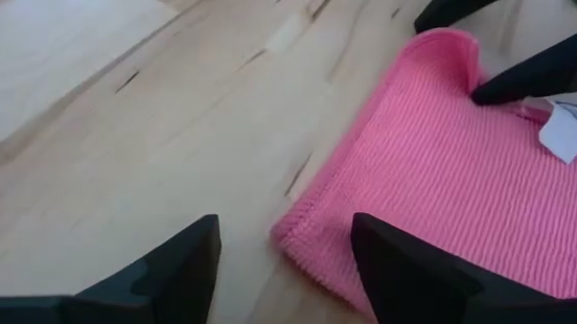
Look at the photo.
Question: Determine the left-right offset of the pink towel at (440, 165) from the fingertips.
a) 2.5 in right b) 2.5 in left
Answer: a)

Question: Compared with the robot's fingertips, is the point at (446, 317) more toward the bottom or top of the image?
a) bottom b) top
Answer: a)

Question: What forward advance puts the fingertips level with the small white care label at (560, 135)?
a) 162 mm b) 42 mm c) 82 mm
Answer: b)

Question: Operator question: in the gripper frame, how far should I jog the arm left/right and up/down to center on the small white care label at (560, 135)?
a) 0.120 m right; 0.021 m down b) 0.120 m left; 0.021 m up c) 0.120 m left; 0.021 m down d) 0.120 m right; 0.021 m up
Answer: d)

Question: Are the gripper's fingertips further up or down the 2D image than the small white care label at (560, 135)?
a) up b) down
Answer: b)

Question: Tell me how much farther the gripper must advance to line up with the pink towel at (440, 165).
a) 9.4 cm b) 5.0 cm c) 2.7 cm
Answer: c)

